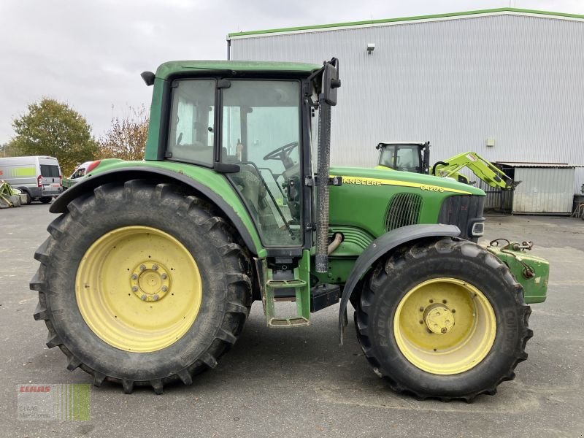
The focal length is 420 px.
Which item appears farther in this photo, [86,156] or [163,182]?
[86,156]

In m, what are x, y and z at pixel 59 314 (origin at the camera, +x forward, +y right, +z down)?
(2.90, -1.62, 0.67)

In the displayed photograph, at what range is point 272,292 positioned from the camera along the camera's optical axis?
2.96 m

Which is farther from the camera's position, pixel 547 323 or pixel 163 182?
pixel 547 323

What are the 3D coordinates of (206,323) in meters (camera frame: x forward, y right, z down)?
(2.85, -0.58, 0.71)

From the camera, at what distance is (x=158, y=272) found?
10.1 feet

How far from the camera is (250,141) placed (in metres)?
3.07

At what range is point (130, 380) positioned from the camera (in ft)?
9.36

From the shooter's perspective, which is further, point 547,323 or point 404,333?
point 547,323

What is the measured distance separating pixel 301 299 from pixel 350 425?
865 mm

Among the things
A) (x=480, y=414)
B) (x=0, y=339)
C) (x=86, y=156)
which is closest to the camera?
(x=480, y=414)

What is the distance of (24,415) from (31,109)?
32.9m

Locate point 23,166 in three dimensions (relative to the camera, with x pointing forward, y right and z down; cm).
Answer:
(1950, -1258, -248)

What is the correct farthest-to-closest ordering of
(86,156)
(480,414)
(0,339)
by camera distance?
1. (86,156)
2. (0,339)
3. (480,414)

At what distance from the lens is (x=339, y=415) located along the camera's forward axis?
265cm

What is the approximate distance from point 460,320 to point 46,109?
33590 millimetres

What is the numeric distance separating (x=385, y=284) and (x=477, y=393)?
0.95 m

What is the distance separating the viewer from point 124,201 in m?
2.84

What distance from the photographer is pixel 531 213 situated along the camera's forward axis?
1605cm

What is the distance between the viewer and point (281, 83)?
3.03m

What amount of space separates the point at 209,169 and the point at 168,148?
0.36 metres

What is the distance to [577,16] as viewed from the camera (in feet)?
54.2

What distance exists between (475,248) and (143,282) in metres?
2.39
